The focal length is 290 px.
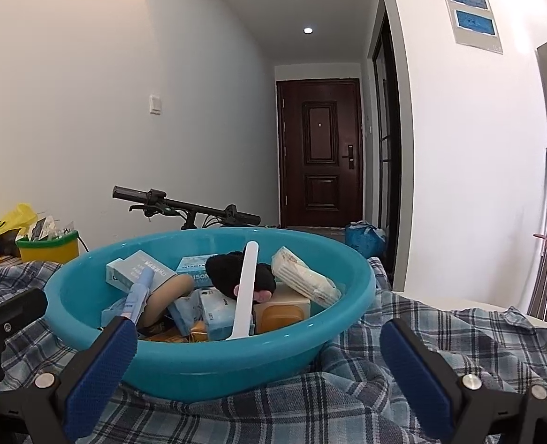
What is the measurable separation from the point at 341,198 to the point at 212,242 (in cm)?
382.5

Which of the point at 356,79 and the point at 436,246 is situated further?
the point at 356,79

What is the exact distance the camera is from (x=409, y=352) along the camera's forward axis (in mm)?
83

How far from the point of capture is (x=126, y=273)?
0.29m

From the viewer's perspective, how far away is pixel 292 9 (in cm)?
223.2

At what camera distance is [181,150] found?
159.8 centimetres

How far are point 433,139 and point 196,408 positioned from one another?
150.2 centimetres

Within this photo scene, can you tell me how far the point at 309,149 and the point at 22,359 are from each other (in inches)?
162.83

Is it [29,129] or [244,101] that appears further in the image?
[244,101]

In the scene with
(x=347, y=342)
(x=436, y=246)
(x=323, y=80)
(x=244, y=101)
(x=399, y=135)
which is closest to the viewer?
(x=347, y=342)

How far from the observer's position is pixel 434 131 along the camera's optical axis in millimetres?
1257

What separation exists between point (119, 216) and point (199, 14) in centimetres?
154.0

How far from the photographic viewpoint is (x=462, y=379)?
6.4 cm

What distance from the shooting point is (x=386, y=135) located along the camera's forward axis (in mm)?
2564

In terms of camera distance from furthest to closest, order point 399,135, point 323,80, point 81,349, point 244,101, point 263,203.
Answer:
point 323,80, point 263,203, point 244,101, point 399,135, point 81,349

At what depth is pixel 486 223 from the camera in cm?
126.6

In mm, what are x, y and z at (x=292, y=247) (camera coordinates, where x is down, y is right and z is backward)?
(37, 27, -412)

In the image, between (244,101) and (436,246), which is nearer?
(436,246)

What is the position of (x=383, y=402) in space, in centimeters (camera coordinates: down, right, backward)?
(13.9, 8.9, -18.2)

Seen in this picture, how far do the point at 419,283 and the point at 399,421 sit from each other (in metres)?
1.46

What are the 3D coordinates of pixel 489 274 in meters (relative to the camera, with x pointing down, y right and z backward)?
(0.279, 1.254, -1.307)

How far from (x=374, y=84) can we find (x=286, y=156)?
171.9cm

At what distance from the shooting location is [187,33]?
1.50 meters
